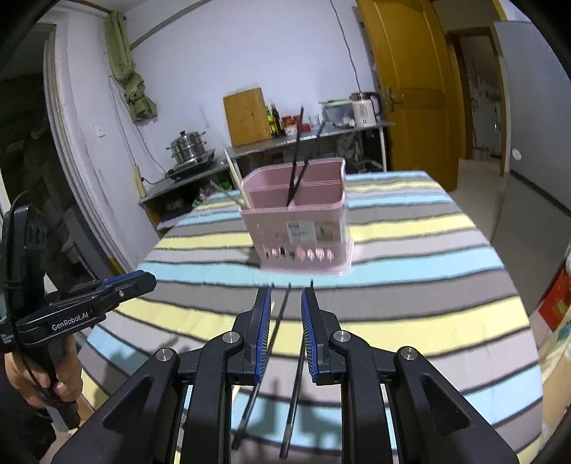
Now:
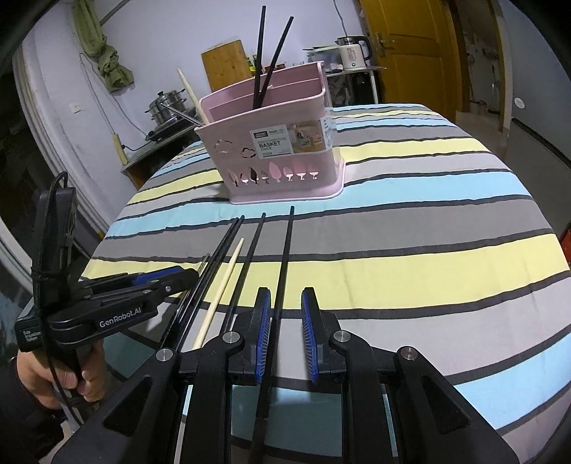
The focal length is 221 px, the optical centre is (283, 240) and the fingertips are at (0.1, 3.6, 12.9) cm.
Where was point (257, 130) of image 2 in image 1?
[291, 222]
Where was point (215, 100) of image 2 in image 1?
[254, 183]
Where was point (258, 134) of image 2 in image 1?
[291, 225]
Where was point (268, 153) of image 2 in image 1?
[298, 240]
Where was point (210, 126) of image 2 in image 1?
[254, 213]
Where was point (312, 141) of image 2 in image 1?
[331, 235]
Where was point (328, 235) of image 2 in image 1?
[337, 304]
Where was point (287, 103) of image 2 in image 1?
[317, 209]
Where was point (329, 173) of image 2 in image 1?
[341, 256]
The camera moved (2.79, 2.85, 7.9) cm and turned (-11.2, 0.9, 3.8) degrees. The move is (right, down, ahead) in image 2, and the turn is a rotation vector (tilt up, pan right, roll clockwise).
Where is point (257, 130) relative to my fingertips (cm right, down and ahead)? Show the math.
Same point in image 1: (291, 222)
Lens distortion: too large to triangulate
Depth by eye ≈ 19.2 cm
Right of the camera ≈ -2.5 cm
Down from the camera ≈ -10.5 cm
From the fingertips = (right, down, depth) - fingertips = (-2.5, -10.5, 19.2) - (0.1, 3.6, 12.9) = (-2.6, -14.1, 6.3) cm
Is that point where the fingertips would close? no
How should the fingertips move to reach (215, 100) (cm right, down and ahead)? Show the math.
Same point in image 1: (254, 183)
Lens distortion: too large to triangulate
Depth by eye ≈ 23.4 cm
Right of the camera ≈ -8.8 cm
Down from the camera ≈ -18.1 cm
From the fingertips = (right, down, depth) - fingertips = (-8.8, -18.1, 23.4) - (0.1, 3.6, 12.9) = (-8.9, -21.7, 10.5) cm
Is that point where the fingertips would close? no
